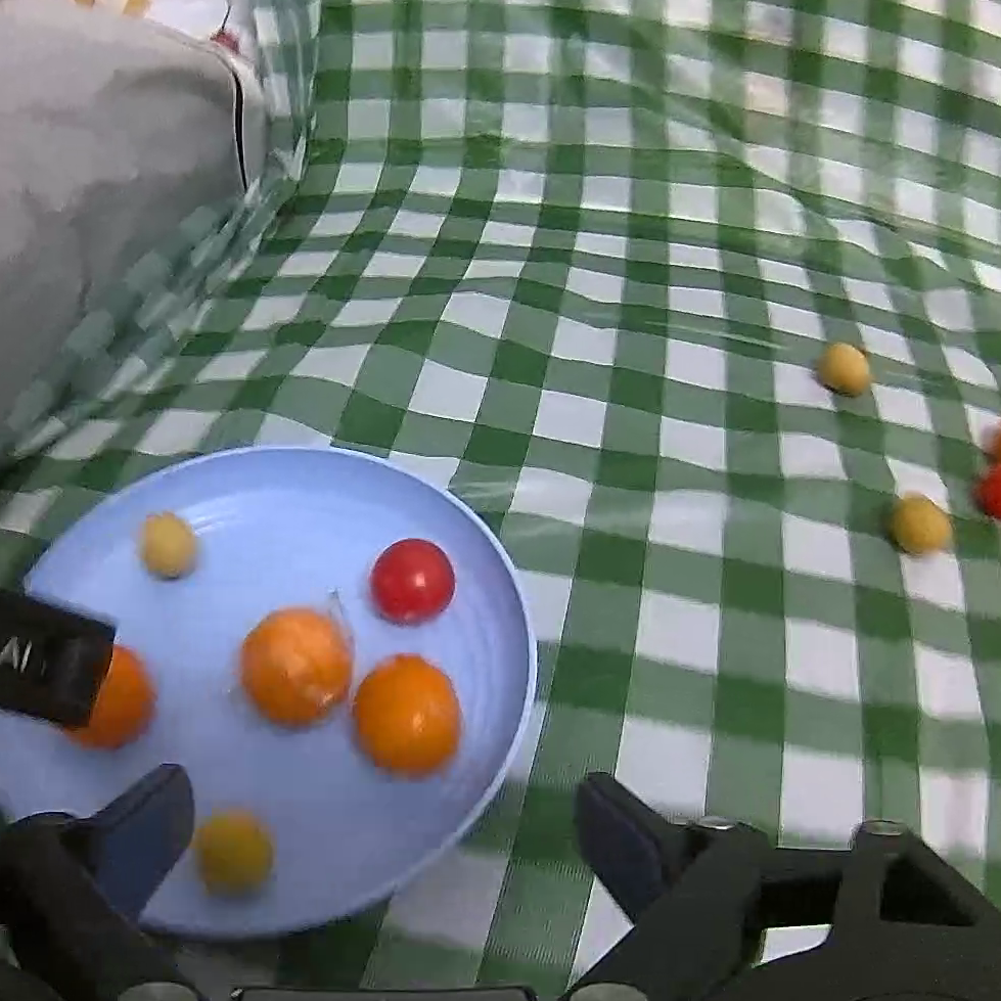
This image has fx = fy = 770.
Looking at the orange at pixel (405, 712), how wide is it? 0.034 m
Quick one: the blue plate or the cloth at pixel (558, 260), which is farther out from the camera? the cloth
depth from camera for the orange at pixel (405, 712) 0.236 m
